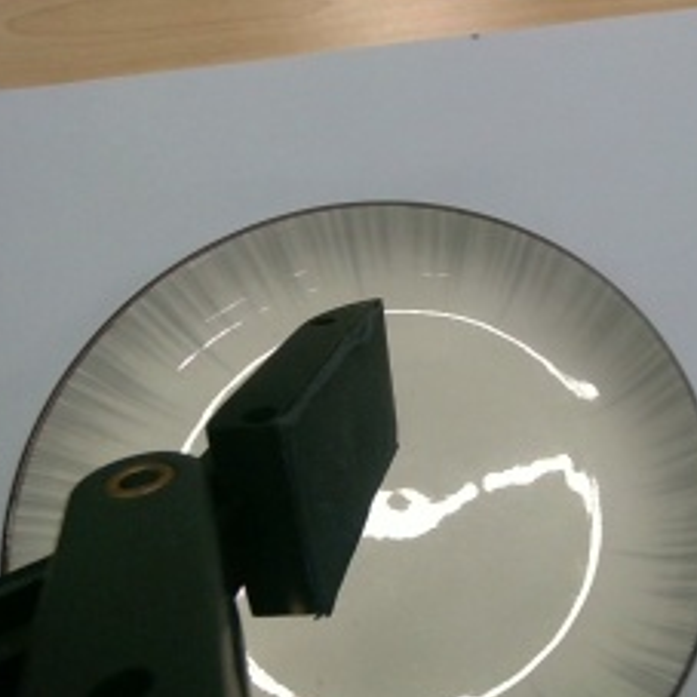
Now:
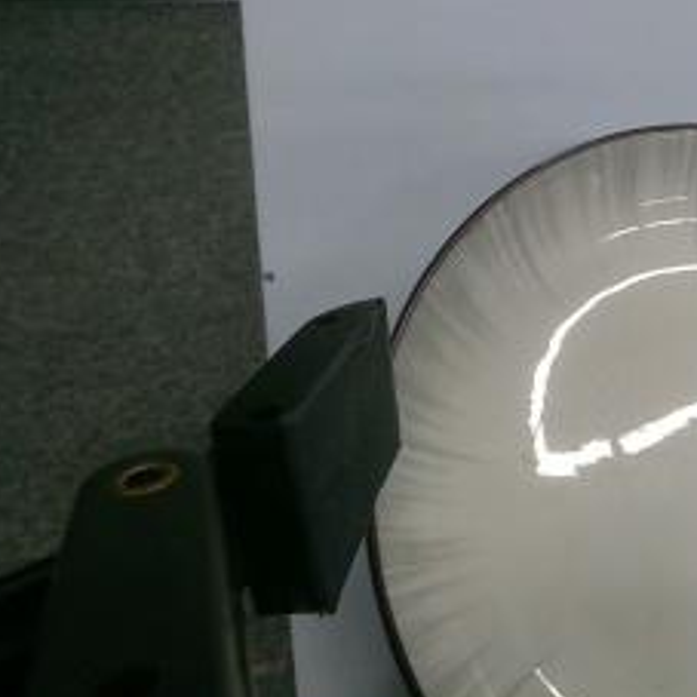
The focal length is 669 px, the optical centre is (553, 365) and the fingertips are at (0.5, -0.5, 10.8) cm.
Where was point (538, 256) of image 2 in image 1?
[202, 333]
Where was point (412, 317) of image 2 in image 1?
[57, 403]
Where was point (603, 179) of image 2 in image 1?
[252, 262]
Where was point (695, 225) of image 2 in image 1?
[355, 284]
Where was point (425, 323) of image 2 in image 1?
[73, 406]
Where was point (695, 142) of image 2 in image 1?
[330, 219]
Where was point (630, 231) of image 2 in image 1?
[293, 300]
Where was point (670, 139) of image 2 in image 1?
[306, 221]
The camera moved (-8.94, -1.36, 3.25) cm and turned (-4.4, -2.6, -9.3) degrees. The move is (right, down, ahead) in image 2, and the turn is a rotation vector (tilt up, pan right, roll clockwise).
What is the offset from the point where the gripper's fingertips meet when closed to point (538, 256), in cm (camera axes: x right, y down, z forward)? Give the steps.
In image 1: (202, 333)
Lens distortion: small
Corrected for the turn = (202, 333) rotated by (4.4, 2.6, 9.3) degrees = (250, 229)
Shift in x = 250 - 538 = -288 px
Pixels from centre = 250 - 553 = -303 px
Depth = (focal length × move right - pixels from centre × move ahead) / shift = (669 × (-8.94) - (-303) × 3.25) / (-288) = (-5980.86 - (-984.75)) / (-288) = -4996.11 / (-288) = 17.3 cm
Right of the camera = (x - centre x) × depth / focal length = (538 - 553) × 17.3 / 669 = -0.4 cm
Down from the camera = (y - centre y) × depth / focal length = (256 - 365) × 17.3 / 669 = -2.8 cm
Offset = (right, down, depth) - fingertips = (-0.4, -2.8, 17.3) - (0.5, -0.5, 10.8) = (-0.9, -2.3, 6.5) cm
Would closing now pinch that exact spot? no
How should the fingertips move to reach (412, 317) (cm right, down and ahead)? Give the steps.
In image 1: (57, 403)
Lens distortion: small
Corrected for the turn = (57, 403) rotated by (4.4, 2.6, 9.3) degrees = (105, 275)
Shift in x = 105 - 412 = -307 px
Pixels from centre = 105 - 553 = -448 px
Depth = (focal length × move right - pixels from centre × move ahead) / shift = (669 × (-8.94) - (-448) × 3.25) / (-307) = (-5980.86 - (-1456)) / (-307) = -4524.86 / (-307) = 14.7 cm
Right of the camera = (x - centre x) × depth / focal length = (412 - 553) × 14.7 / 669 = -3.1 cm
Down from the camera = (y - centre y) × depth / focal length = (317 - 365) × 14.7 / 669 = -1.1 cm
Offset = (right, down, depth) - fingertips = (-3.1, -1.1, 14.7) - (0.5, -0.5, 10.8) = (-3.6, -0.6, 3.9) cm
Would closing now pinch that exact spot? no
